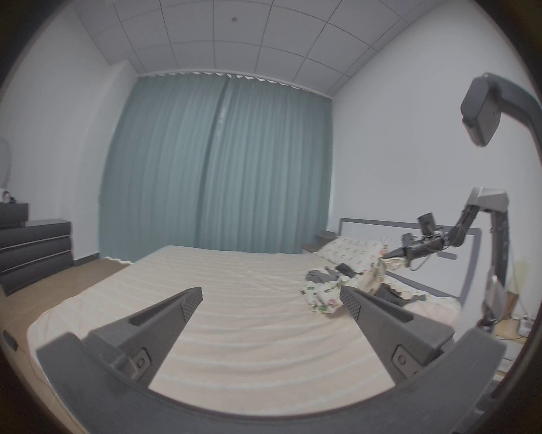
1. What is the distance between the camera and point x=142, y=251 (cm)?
Approx. 146.7 centimeters.
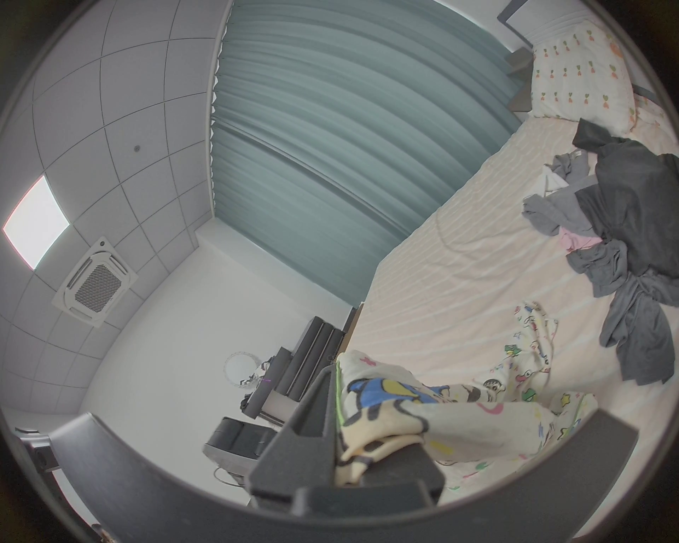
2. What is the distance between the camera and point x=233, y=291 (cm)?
Approx. 267.7 centimeters.
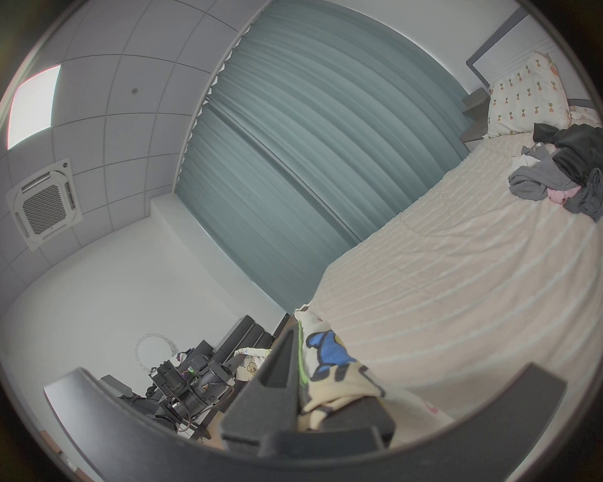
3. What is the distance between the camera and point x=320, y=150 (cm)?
Approx. 131.9 centimeters.
